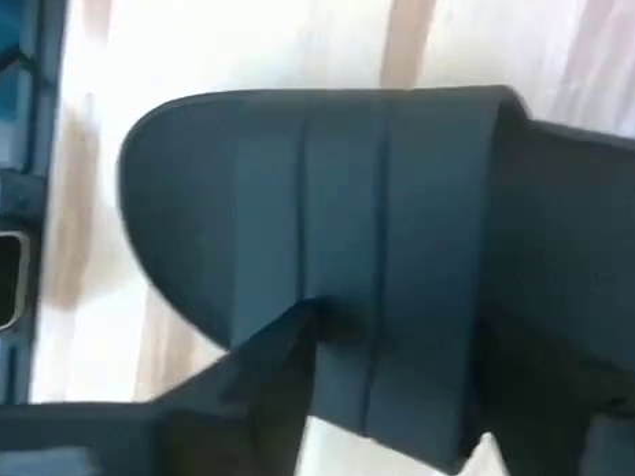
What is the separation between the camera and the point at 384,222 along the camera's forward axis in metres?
0.10

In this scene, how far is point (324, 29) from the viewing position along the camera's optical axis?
15.2 cm

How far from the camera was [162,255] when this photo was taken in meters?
0.16

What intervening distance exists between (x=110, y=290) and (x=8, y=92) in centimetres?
9.0

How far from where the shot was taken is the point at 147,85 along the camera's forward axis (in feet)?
0.58

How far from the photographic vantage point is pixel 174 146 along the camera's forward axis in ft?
0.48

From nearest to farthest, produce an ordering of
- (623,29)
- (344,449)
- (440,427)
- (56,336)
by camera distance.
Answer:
(440,427) → (623,29) → (344,449) → (56,336)

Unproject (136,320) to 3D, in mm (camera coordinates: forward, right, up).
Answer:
(192, -75, -34)

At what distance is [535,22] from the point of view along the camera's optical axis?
0.426ft

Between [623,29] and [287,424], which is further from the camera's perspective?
[623,29]

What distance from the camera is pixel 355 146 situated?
9.7cm

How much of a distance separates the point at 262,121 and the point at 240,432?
0.256 ft

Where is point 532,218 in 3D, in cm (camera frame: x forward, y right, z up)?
(11.4, 5.7, 0.5)

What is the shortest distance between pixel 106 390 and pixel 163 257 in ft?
0.28

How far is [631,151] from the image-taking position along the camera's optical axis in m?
0.11

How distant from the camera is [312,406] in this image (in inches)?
4.46

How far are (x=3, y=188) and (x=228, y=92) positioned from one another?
11.1 centimetres

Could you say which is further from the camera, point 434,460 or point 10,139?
point 10,139

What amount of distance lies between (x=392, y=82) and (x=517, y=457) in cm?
11.5

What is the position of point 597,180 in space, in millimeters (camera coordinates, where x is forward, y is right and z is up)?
(110, 72, 15)

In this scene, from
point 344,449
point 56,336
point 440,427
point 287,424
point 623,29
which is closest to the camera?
point 287,424

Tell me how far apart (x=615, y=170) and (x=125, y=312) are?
184mm
